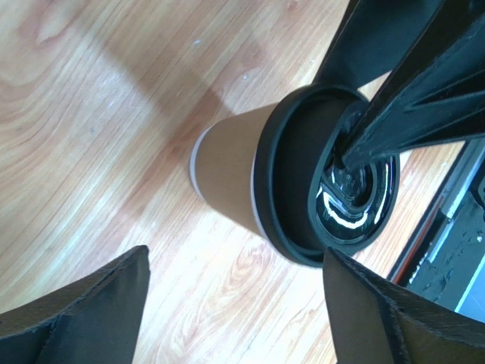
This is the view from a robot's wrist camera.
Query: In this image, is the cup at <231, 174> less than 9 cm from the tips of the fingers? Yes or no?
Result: yes
